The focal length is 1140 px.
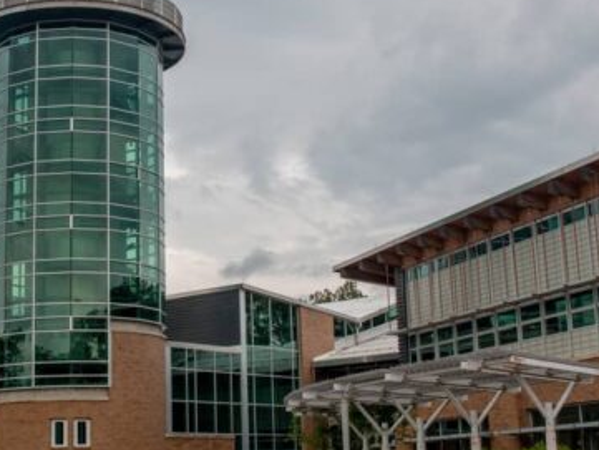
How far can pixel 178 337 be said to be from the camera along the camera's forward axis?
50.4 metres

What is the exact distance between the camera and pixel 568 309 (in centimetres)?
3367

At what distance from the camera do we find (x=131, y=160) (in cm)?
4384

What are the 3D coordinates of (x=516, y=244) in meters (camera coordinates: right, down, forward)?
(6.84, 0.63, 36.29)

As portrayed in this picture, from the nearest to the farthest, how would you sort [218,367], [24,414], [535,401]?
[535,401] < [24,414] < [218,367]

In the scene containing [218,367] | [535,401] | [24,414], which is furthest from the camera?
[218,367]

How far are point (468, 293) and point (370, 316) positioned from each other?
24.2 meters

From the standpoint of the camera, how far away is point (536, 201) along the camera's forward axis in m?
35.0

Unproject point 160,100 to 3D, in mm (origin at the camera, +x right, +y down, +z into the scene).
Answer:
(-5696, -5089, 46179)

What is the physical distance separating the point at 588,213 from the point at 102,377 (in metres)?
18.5

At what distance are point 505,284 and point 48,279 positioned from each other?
1660 centimetres

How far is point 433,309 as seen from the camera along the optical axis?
41114mm

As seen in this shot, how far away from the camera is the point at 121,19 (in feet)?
146

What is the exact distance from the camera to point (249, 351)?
4973 cm

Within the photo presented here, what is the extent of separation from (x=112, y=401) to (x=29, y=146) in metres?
10.2

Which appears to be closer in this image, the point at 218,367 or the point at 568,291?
the point at 568,291

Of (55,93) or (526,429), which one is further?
(55,93)

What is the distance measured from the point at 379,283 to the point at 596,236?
599 inches

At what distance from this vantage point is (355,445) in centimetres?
3512

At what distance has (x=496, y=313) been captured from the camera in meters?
37.1

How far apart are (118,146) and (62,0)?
596 cm

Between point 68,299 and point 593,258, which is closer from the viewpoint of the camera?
point 593,258

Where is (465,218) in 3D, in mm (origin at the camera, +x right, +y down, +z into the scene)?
(5491, -222, 38056)
